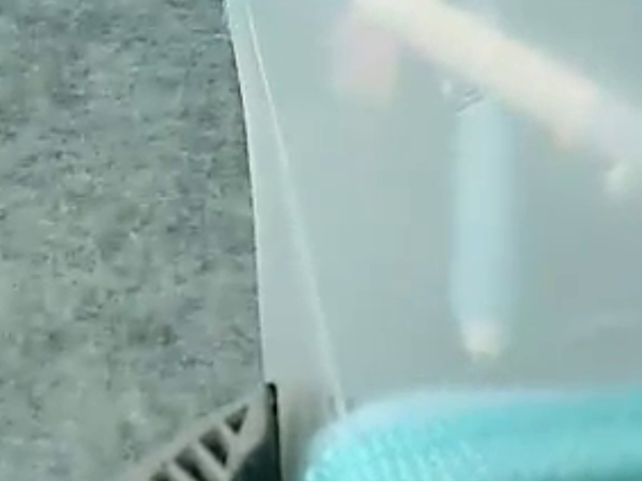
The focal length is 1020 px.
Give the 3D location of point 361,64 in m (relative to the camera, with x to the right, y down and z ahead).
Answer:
(0.009, -0.040, 0.234)

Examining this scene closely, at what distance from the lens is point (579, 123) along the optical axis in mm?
220

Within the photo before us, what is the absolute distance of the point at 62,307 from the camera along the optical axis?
0.215 m

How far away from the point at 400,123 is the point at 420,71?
17 millimetres

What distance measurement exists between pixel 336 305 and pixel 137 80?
0.083 meters

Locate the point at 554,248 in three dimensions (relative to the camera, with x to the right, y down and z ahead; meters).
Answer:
(0.047, 0.002, 0.202)

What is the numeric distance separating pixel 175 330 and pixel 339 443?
4.29 inches

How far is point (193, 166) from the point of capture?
0.232 meters

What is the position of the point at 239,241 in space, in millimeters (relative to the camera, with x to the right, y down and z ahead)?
(-17, 0, 221)

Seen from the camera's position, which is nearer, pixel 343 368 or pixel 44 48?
pixel 343 368

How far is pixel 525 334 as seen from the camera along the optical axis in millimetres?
191

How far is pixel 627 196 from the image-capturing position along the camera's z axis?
209 millimetres

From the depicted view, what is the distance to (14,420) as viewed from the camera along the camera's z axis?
0.666ft

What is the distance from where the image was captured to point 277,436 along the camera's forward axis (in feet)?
0.417

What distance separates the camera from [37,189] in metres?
0.231

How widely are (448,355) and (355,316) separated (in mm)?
20

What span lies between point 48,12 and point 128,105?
3.6cm

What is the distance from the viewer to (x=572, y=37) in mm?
238

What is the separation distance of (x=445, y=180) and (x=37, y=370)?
0.297ft
